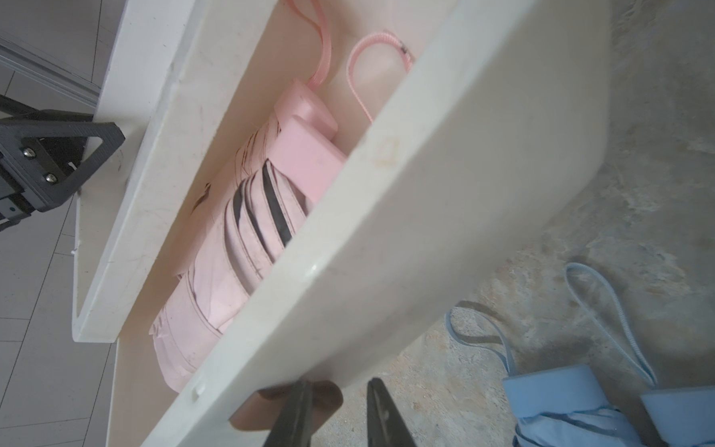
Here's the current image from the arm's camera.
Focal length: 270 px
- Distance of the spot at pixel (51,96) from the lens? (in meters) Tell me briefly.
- 0.517 meters.
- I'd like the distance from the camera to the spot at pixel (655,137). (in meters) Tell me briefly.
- It's roughly 0.205 meters from the lens.
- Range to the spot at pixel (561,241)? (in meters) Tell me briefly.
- Estimated at 0.222 meters.
